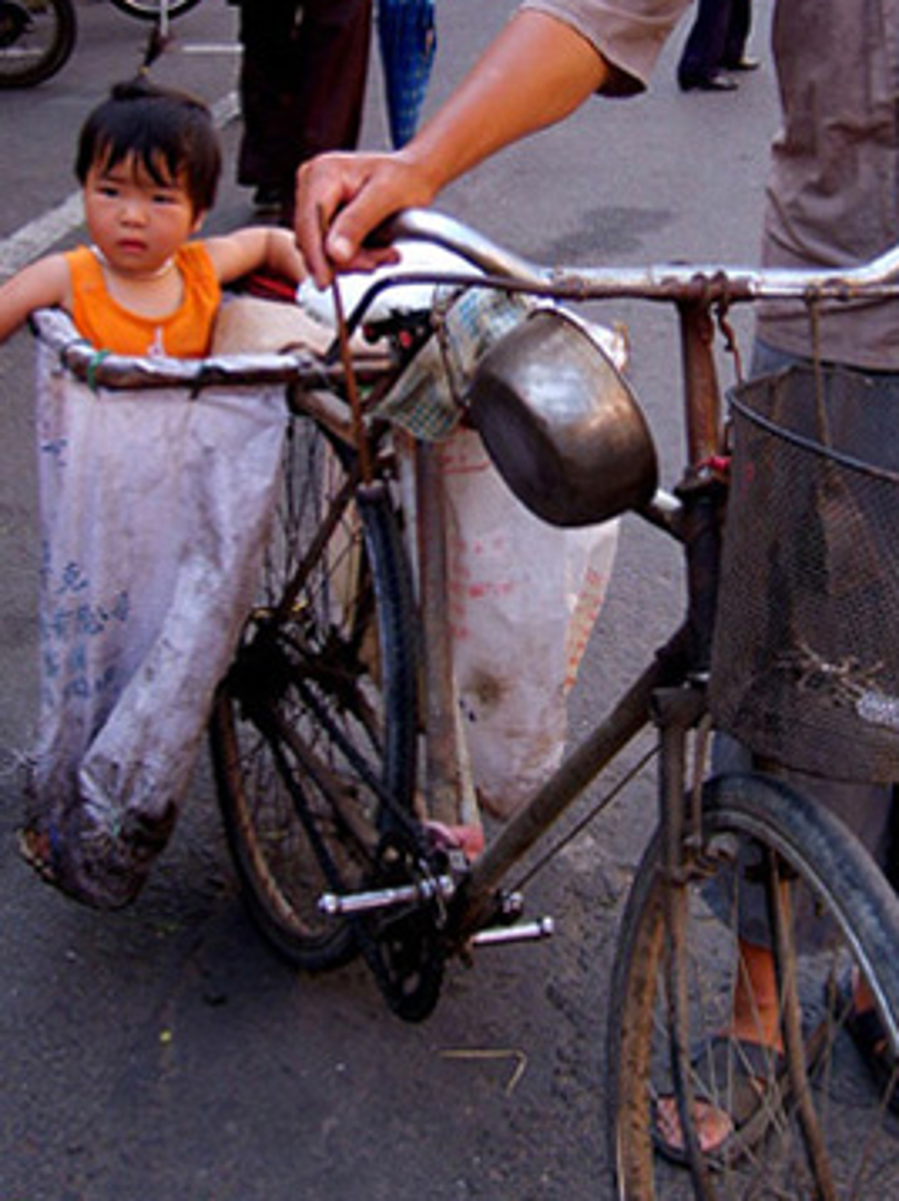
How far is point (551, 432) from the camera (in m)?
1.891
